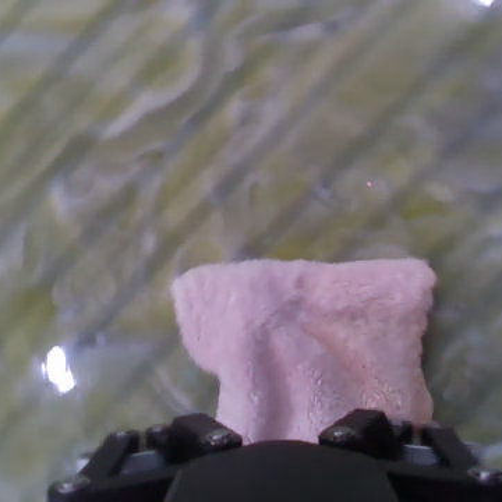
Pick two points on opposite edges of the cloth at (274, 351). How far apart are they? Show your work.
Real size ≈ 13.0 cm
Edge pixels: (188, 351), (420, 351)
Size in the image = 420 - 188 = 232 px
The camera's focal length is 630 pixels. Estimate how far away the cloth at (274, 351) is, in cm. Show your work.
Depth = focal length · real size / size in the image = 630 · 13.0 / 232 = 35.3 cm
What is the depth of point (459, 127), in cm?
40.0
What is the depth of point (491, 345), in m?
0.410
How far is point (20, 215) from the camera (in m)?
0.407
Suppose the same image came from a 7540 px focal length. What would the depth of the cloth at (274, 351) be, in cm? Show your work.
Depth = focal length · real size / size in the image = 7540 · 13.0 / 232 = 422.5 cm
